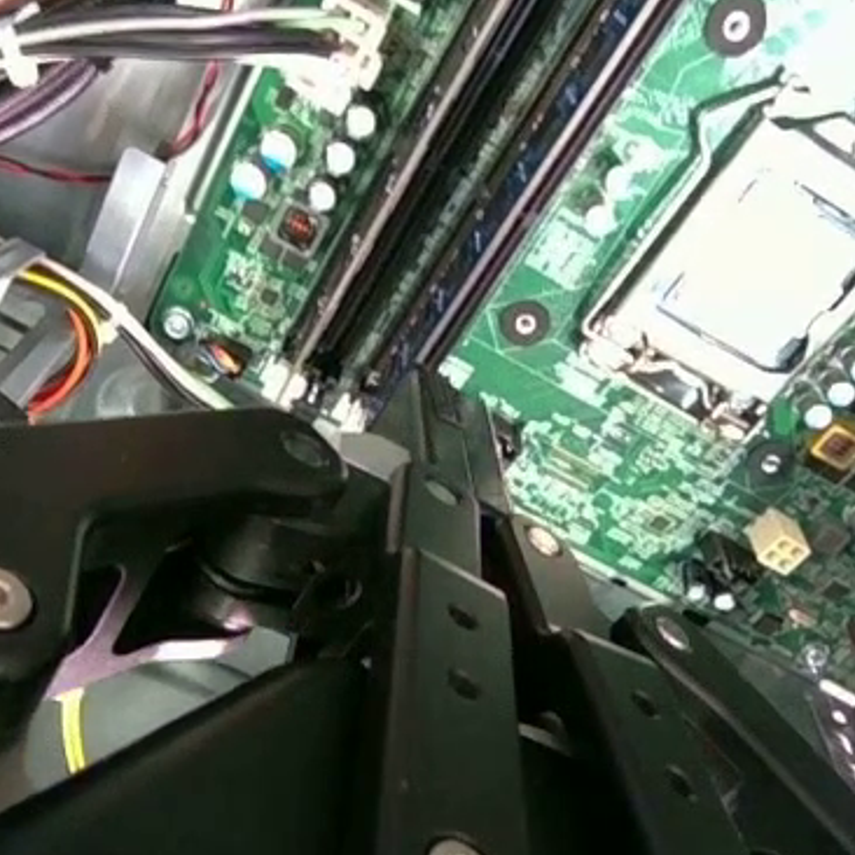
open gripper how much for the processor socket? -> ~0.064 metres.
Compute the depth of the processor socket in camera coordinates. -> ~0.201 metres.
